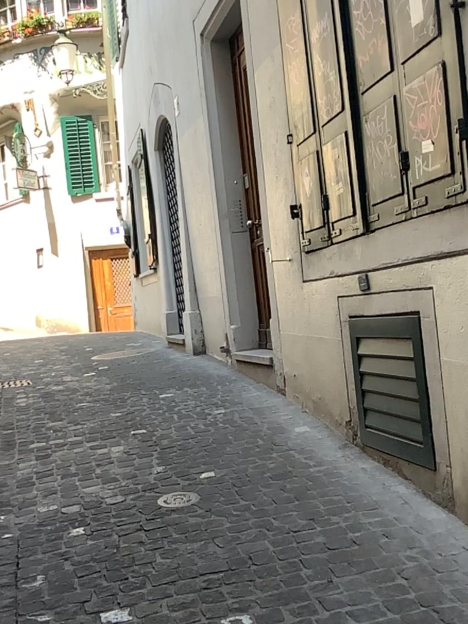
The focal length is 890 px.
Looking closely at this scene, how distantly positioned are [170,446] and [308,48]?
220cm

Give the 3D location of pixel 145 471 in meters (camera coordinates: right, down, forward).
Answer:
(-0.44, 0.80, 4.46)

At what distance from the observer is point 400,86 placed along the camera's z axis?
3470 mm

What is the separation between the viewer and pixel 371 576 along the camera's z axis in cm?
300

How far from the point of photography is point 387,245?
382 cm

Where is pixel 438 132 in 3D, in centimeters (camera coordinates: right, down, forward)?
(72, -63, 318)

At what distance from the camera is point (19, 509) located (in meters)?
4.02

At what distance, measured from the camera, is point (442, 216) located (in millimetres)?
3249

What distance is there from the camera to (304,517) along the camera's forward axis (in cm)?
360

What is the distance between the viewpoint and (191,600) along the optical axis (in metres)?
2.94

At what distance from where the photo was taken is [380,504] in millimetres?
3648

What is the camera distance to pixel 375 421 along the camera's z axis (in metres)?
4.20

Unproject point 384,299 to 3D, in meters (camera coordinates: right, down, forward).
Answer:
(0.66, -0.05, 3.94)
